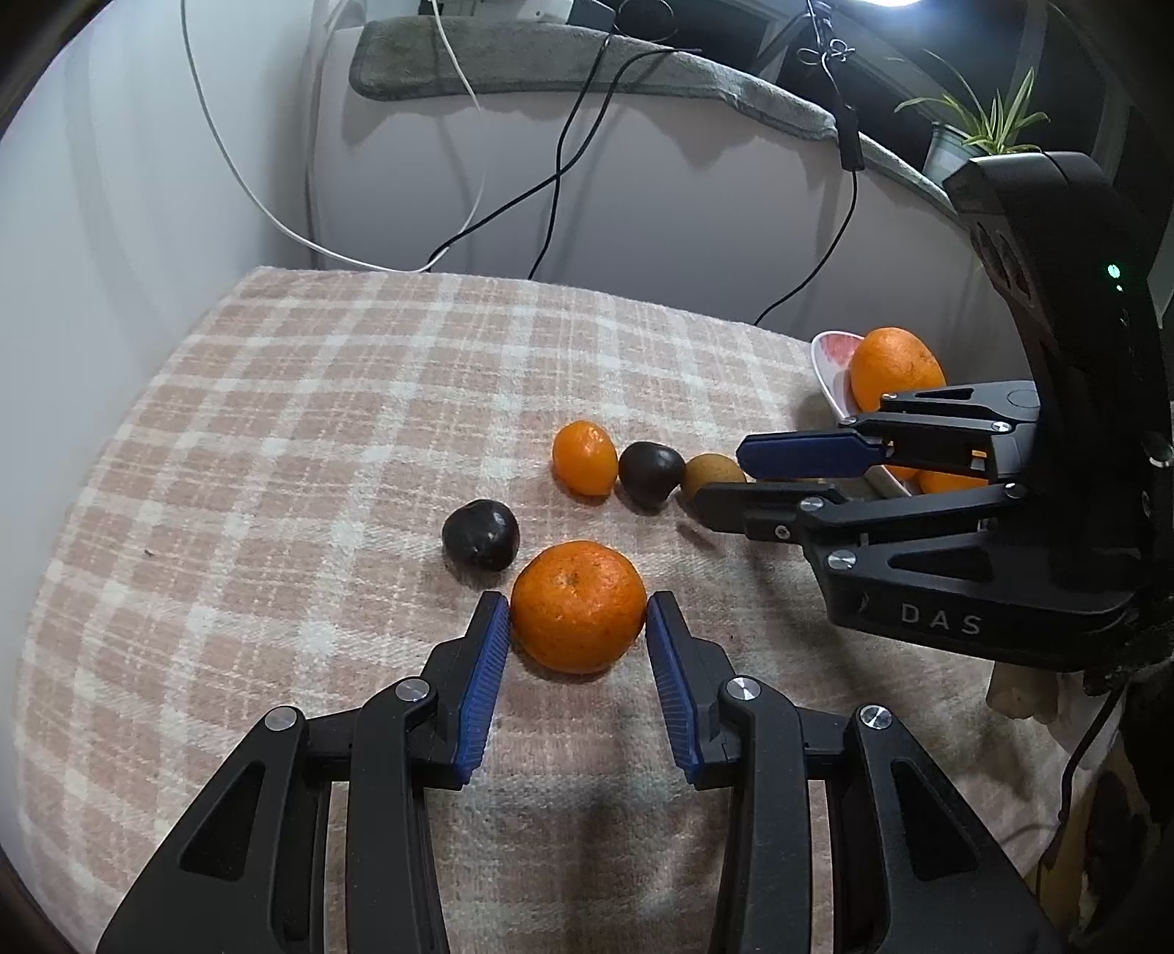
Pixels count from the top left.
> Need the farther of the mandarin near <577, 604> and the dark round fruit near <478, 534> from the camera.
The dark round fruit
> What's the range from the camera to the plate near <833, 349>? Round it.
25cm
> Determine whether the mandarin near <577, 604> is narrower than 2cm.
No
